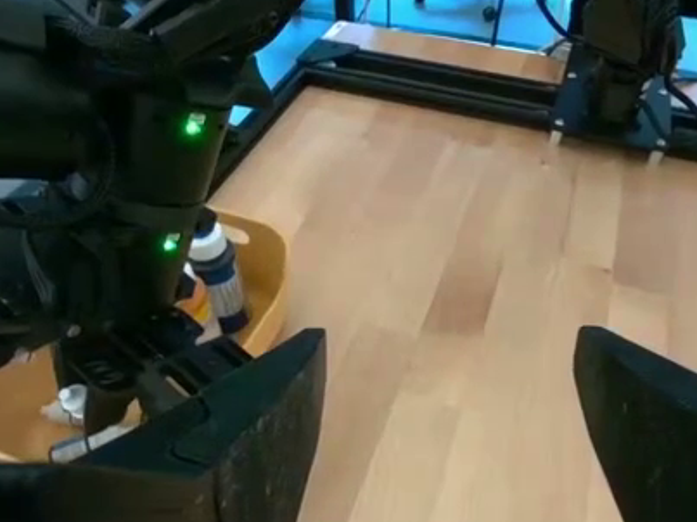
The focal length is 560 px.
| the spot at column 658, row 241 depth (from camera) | 0.49 m |
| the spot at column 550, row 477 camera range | 0.36 m |
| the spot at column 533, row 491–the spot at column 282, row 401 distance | 0.33 m |
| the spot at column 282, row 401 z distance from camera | 0.08 m |
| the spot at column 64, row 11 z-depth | 0.22 m |
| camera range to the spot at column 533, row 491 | 0.35 m |
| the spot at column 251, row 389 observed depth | 0.08 m |
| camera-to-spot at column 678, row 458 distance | 0.07 m |
